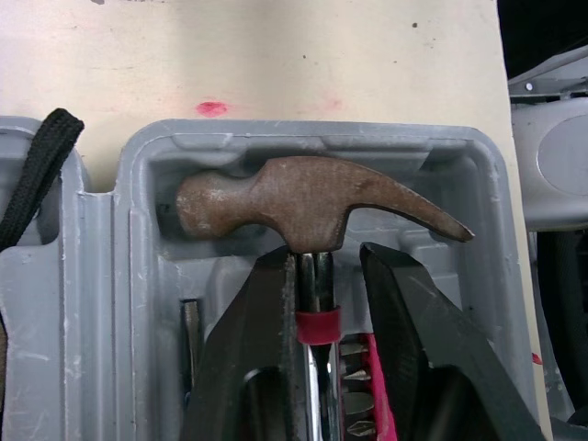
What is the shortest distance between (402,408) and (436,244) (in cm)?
6.2

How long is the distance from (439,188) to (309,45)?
0.223 ft

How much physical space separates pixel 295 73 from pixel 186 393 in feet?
0.345

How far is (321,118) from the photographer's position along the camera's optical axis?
0.411ft

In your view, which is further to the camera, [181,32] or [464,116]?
[464,116]

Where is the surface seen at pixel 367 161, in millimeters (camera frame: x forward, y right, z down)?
(111, 22, -19)

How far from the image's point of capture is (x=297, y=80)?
0.409ft

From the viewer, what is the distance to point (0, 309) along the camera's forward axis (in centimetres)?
8.3

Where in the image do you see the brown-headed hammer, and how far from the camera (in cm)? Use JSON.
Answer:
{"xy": [313, 197], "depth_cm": 9.1}

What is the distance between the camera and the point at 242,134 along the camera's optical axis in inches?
3.90

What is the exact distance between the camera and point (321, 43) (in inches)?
5.07

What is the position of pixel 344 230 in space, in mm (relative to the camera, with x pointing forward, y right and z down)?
(92, 12, 2)

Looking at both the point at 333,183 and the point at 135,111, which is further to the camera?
the point at 135,111

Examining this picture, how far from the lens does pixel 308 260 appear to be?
91mm

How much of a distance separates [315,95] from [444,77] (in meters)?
0.053

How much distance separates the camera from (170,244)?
3.83 inches

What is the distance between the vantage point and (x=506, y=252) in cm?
11.2
